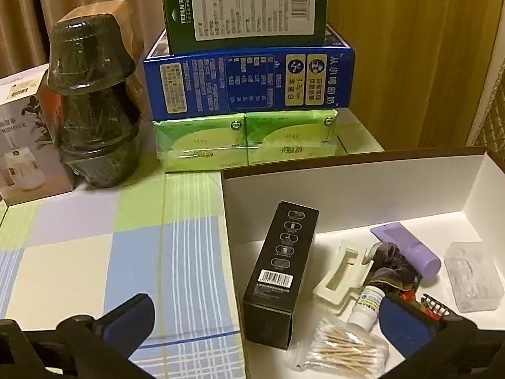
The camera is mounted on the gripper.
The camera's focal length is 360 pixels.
Is the black carton near (270, 296) more than 2cm wide, edge to edge?
Yes.

What is the longest dimension of the black carton near (270, 296) (cm)?
14.2cm.

What's the camera depth reading for the white box near (456, 194) (cm)?
43.5cm.

From the camera's point of view, is the black carton near (270, 296) or the small white bottle near (365, 309) farther away?
The small white bottle.

